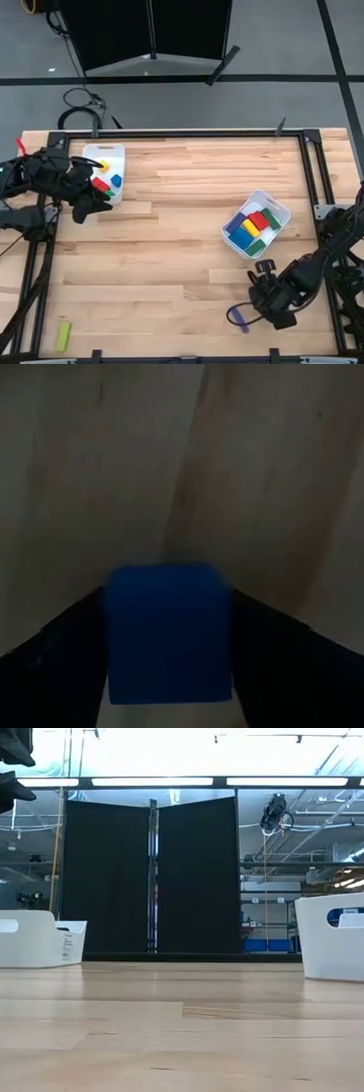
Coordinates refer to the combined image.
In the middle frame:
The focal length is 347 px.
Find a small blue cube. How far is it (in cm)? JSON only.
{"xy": [170, 630], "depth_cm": 8.7}
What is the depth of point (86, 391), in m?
0.100
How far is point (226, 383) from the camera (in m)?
0.097
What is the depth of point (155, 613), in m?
0.087
